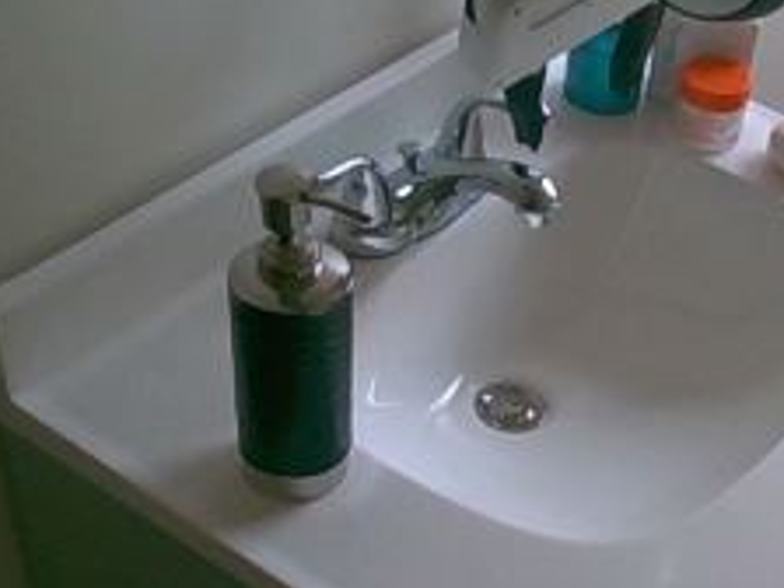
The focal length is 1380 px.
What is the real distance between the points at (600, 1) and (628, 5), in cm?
3.2
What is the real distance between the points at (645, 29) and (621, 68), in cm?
4.3
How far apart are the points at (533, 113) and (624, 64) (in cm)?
9.3
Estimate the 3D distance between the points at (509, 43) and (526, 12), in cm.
2.2
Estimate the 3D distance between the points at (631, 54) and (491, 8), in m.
0.18
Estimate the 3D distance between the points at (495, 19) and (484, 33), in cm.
1.5
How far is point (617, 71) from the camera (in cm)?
99.8
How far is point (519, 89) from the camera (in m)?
0.92
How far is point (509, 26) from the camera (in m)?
0.83
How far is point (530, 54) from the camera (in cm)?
86.4
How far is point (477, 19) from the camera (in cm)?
83.1
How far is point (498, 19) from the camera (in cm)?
81.9
